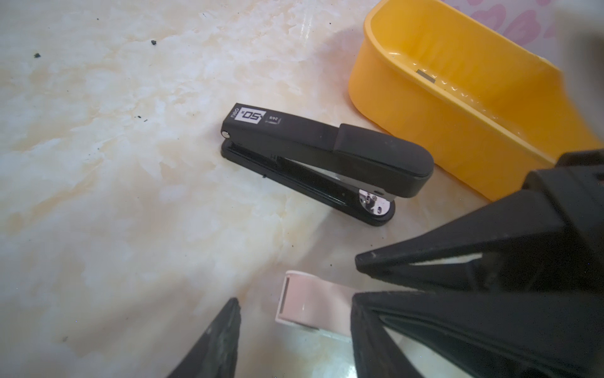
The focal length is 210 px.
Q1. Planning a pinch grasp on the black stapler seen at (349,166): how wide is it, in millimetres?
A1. 55 millimetres

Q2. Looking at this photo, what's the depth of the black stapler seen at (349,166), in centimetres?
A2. 13.9 centimetres

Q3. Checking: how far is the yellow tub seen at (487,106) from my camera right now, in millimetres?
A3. 274 millimetres

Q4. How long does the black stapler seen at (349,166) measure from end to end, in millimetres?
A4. 139 millimetres

